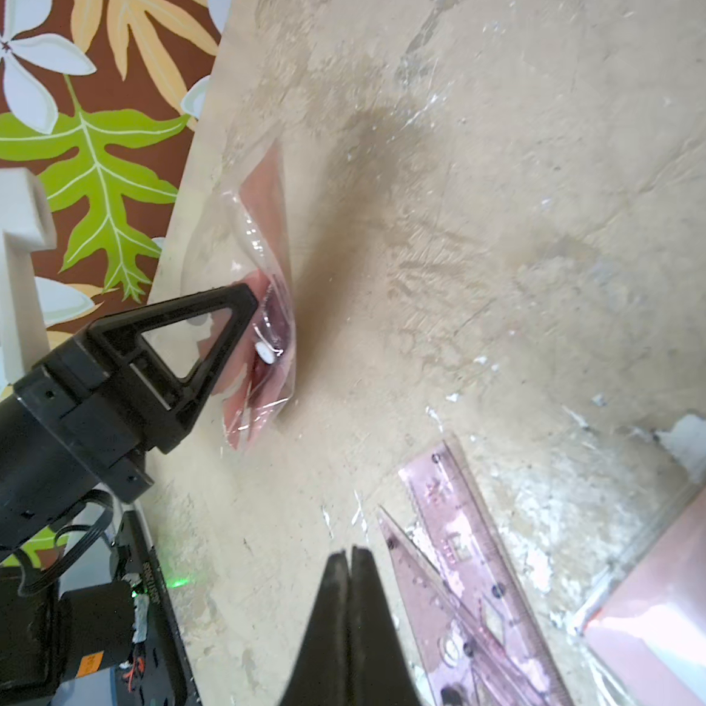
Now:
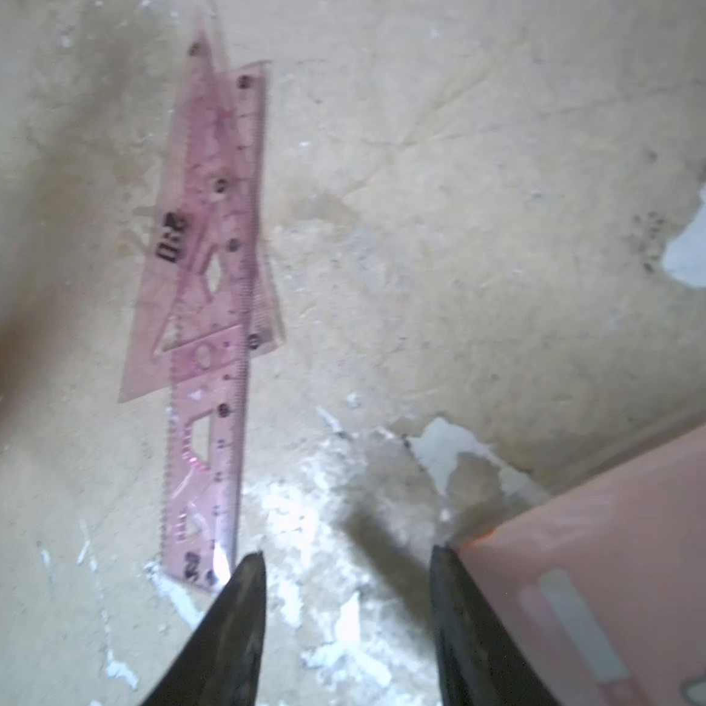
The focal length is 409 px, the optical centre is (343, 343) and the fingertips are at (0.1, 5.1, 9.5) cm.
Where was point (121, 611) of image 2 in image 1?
[386, 564]
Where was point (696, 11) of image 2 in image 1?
out of view
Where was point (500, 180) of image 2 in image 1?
out of view
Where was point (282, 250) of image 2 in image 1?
[527, 284]
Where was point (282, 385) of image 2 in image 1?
[529, 389]
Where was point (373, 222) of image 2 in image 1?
[613, 255]
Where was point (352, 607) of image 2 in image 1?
[602, 579]
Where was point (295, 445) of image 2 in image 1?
[542, 437]
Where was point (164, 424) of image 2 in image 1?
[424, 420]
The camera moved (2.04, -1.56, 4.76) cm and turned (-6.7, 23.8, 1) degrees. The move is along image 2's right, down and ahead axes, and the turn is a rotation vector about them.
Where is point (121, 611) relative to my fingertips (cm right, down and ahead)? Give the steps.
Match in image 1: (386, 564)
Lens distortion: small
Corrected for the turn = (386, 564) rotated by (6.7, -23.8, -1) degrees = (217, 513)
Parallax in y = 513 − 611 = -98 px
Pixels from centre = 513 − 343 = 170 px
Depth = (focal length × move down − pixels from centre × move ahead) / parallax = (409 × (-1.56) − 170 × 4.76) / (-98) = (-638.04 − 809.2) / (-98) = -1447.24 / (-98) = 14.8 cm
Right of the camera ≈ -8.1 cm
Down from the camera ≈ 9.1 cm
Offset = (right, down, depth) − fingertips = (-8.1, 9.1, 14.8) − (0.1, 5.1, 9.5) = (-8.2, 4.0, 5.3) cm
Would closing now pinch that exact spot? no
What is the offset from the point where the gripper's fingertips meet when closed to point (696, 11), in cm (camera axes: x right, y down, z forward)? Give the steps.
Match in image 1: out of view, so can't triangulate
Depth ≈ 8.8 cm
Right of the camera ≈ 7.6 cm
Down from the camera ≈ -6.6 cm
Offset = (right, down, depth) − fingertips = (7.6, -6.6, 8.8) − (0.1, 5.1, 9.5) = (7.5, -11.7, -0.7) cm
Would closing now pinch that exact spot? no
